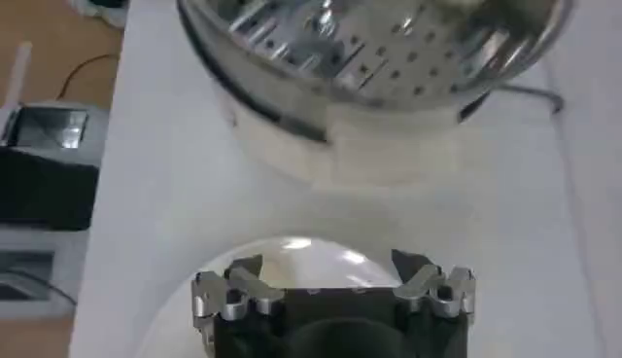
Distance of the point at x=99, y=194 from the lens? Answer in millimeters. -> Approximately 352 mm.
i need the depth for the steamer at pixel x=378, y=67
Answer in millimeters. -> Approximately 259 mm.
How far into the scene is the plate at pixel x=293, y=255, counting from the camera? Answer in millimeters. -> Approximately 338 mm.
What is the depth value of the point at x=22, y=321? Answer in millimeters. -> Approximately 942 mm.
